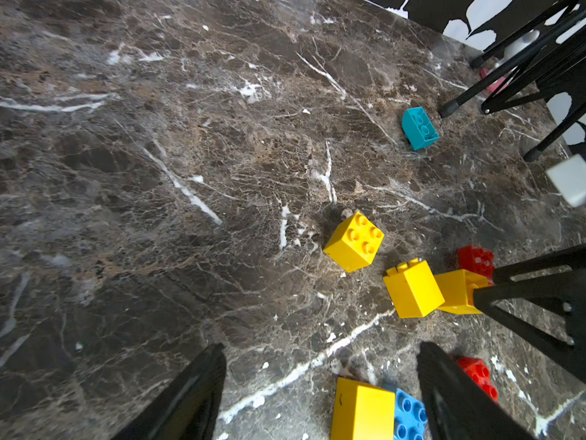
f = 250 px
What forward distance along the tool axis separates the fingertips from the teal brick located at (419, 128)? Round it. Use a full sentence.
Looking down the gripper's axis, the fingertips are behind the teal brick located at (419, 128) by 0.28 m.
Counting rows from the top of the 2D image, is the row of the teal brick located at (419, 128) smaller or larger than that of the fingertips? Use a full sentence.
The row number is smaller for the teal brick located at (419, 128).
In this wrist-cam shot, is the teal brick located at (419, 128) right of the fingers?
Yes.
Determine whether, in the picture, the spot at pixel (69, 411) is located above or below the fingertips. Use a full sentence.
The spot at pixel (69, 411) appears below the fingertips in the picture.
